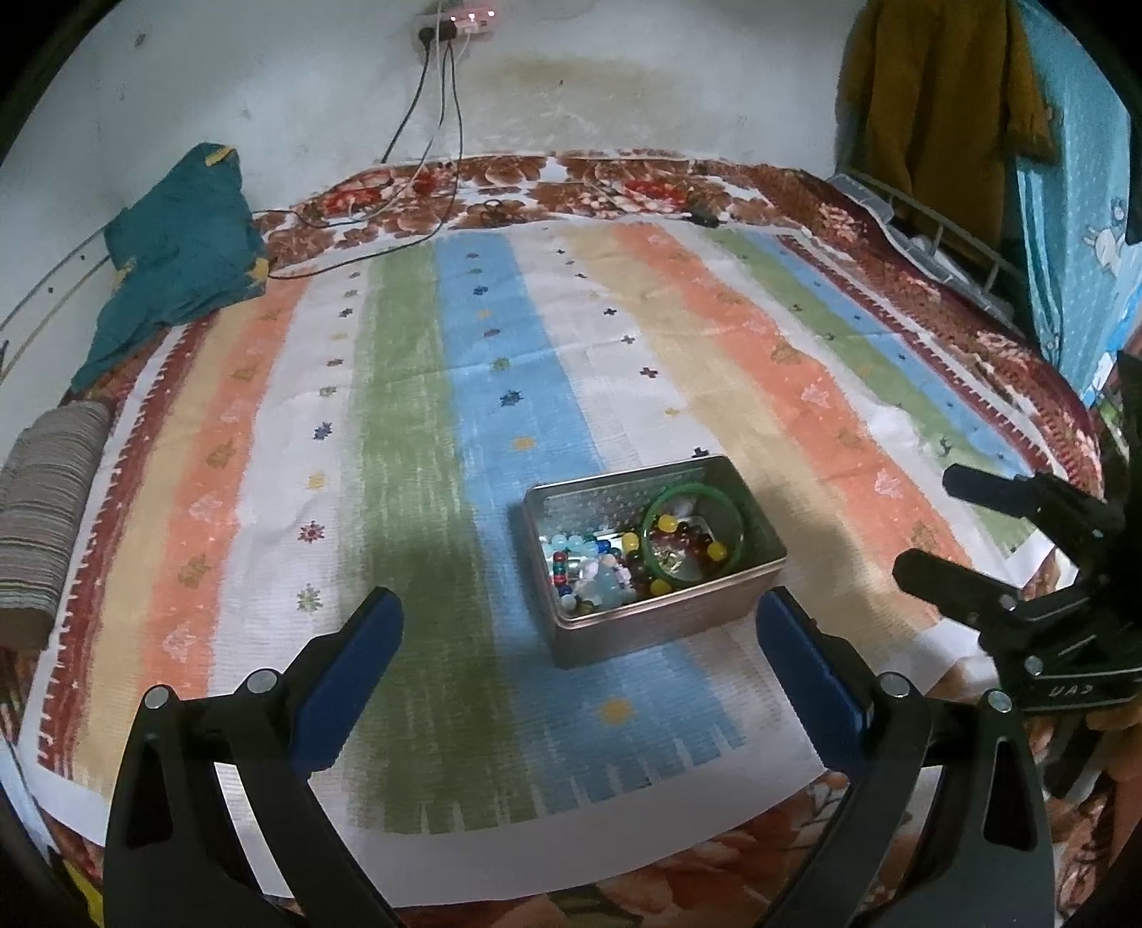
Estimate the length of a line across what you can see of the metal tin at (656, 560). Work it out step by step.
Physical size ≈ 10.8 cm
Edge pixels: (634, 470), (676, 638)
Apparent size = √((676 - 634)² + (638 - 470)²) = 173 px
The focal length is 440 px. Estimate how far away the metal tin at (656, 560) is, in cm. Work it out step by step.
Depth = focal length × physical size / apparent size = 440 × 10.8 / 173 = 27.5 cm
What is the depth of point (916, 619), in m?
0.256
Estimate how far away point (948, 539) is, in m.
0.312
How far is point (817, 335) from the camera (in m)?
0.535
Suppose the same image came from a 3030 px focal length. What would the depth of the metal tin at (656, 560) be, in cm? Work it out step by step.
Depth = focal length × physical size / apparent size = 3030 × 10.8 / 173 = 189.2 cm
